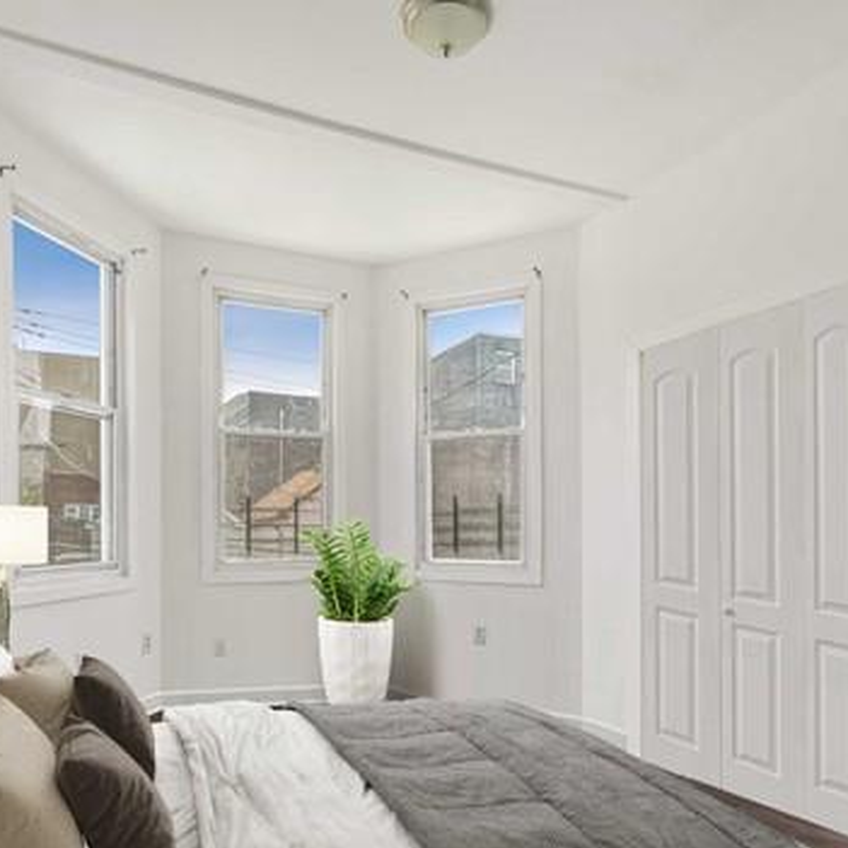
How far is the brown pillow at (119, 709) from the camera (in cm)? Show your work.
Opposite edges: (82, 657), (152, 777)
Physical span: about 32.2 cm
Span in pixels = sqrt((152 - 82)^2 + (777 - 657)^2) = 139 px
Focal length: about 800 px
Depth = focal length * physical span / span in pixels = 800 * 32.2 / 139 = 185.3 cm
